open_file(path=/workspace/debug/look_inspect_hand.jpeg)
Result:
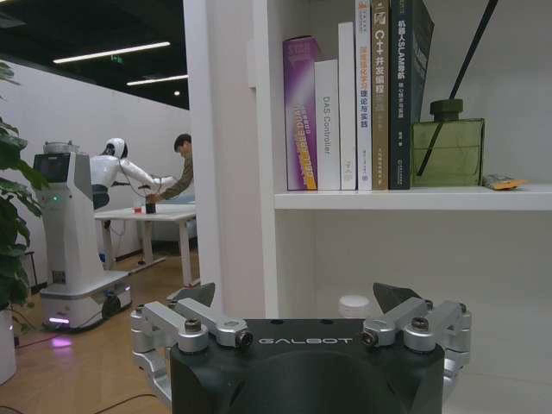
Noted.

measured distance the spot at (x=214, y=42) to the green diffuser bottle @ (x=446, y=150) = 1.6 ft
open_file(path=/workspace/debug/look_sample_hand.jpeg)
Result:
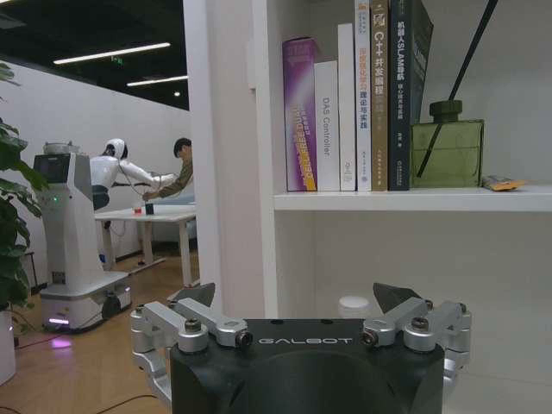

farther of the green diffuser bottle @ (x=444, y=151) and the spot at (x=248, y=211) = The spot at (x=248, y=211)
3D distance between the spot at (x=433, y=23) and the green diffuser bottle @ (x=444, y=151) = 0.8 ft
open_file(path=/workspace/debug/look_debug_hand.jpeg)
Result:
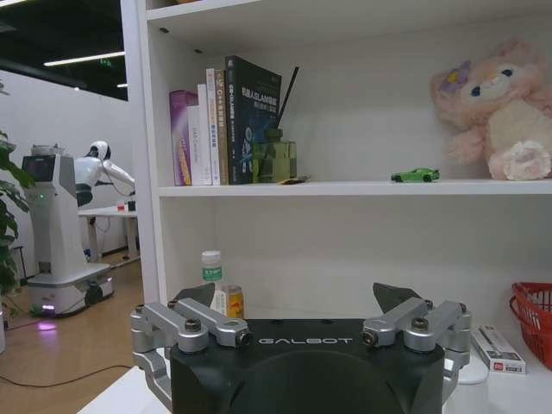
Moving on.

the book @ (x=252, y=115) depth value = 2.4 ft
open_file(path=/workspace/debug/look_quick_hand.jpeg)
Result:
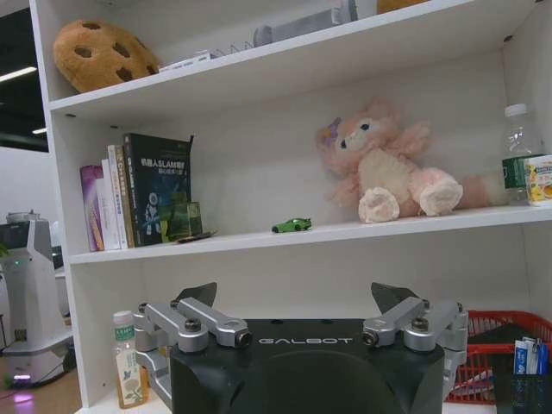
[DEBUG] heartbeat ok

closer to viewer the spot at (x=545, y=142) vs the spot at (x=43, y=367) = The spot at (x=545, y=142)
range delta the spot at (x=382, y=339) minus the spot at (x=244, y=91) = -2.1 ft
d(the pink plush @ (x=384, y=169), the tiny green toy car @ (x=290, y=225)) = 0.7 ft
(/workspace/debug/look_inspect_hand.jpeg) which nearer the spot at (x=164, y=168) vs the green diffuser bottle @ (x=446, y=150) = The green diffuser bottle @ (x=446, y=150)
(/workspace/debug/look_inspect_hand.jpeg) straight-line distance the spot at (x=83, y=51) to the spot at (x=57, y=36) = 2.1 ft
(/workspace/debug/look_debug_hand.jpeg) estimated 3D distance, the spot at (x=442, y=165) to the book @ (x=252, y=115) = 1.4 ft
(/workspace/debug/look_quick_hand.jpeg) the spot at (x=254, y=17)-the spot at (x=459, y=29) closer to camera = The spot at (x=459, y=29)
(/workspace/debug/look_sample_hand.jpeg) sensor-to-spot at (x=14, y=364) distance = 6.4 ft
